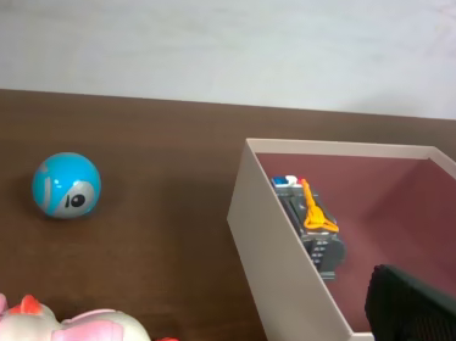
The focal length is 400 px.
Question: Would the right arm have the shorter reach to the pink-and-white duck toy, if arms stood at the photo's left and right edges?
Options: no | yes
Answer: no

Question: Which side of the pink-and-white duck toy is its far side from the gripper, left or right, as the camera sees it?
Options: right | left
Answer: left

Question: If the blue ball had to be moved to sit on the centre marker, should it go left or right?
Options: left | right
Answer: right

Question: If a plan requires the blue ball to be left of the gripper in the camera view, is that requirement met?
Options: yes | no
Answer: yes

